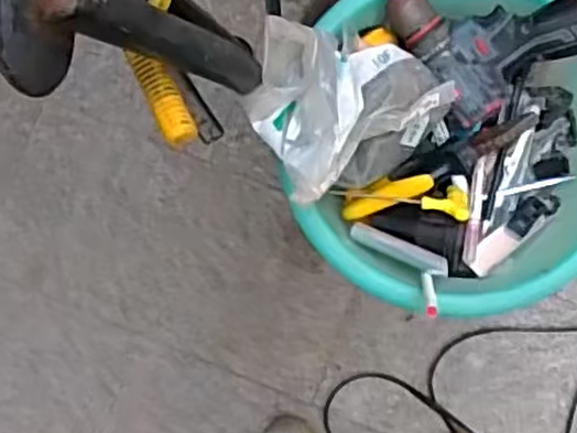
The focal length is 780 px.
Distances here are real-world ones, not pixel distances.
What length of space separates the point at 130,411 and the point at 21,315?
23.4cm

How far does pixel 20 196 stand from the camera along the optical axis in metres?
1.315

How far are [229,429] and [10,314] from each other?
398mm

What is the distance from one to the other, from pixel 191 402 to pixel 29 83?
3.004 ft

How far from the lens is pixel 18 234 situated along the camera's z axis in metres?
1.315

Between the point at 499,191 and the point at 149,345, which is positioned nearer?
the point at 499,191

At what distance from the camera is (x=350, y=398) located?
124.4 cm

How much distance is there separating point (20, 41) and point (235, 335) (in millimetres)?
892

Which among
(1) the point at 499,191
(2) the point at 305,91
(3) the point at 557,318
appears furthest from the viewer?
(3) the point at 557,318

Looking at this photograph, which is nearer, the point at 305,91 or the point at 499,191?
the point at 305,91

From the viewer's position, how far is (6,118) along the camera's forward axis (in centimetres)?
131.7

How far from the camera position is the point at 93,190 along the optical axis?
1316mm

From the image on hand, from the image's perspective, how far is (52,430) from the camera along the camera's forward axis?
4.206ft

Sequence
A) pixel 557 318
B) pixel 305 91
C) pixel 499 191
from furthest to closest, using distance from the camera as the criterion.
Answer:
pixel 557 318 > pixel 499 191 > pixel 305 91

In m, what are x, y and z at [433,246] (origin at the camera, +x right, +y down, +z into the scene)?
(0.130, 0.027, 0.699)

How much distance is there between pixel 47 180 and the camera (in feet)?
4.310

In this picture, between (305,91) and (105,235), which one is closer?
(305,91)

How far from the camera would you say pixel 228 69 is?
1.886 ft

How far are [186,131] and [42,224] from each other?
0.838m

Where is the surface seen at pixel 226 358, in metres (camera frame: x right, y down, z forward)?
(-0.098, 0.225, 1.271)

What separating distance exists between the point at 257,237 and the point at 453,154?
25.08 inches

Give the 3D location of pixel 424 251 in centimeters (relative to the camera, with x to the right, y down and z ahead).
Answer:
(12.4, 3.2, 70.6)

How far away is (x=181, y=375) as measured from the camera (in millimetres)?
1281
